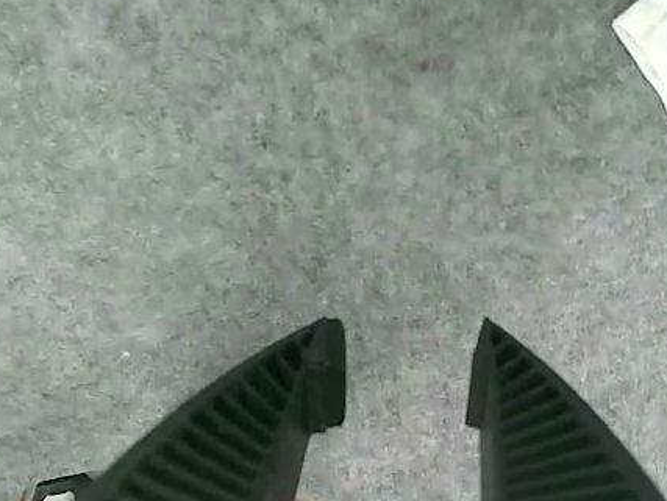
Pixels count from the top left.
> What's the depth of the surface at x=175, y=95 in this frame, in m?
About 0.225 m.
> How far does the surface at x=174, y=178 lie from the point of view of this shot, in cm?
Roughly 23.4 cm from the viewpoint.
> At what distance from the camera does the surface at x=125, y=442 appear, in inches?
It's 10.3 in away.
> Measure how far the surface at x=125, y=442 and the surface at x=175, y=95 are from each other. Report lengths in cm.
Somewhere around 12.5 cm.
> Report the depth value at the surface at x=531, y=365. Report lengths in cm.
The camera is 11.6 cm from the surface at x=531, y=365.
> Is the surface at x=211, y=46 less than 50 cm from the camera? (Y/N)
Y
